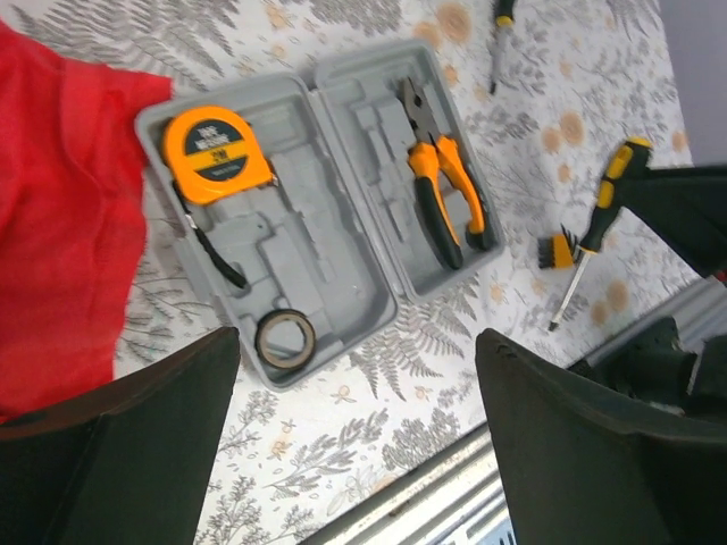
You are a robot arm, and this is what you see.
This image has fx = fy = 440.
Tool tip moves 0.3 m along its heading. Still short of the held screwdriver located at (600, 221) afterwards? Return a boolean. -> false
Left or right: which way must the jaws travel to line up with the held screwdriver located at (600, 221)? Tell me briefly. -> Hmm, right.
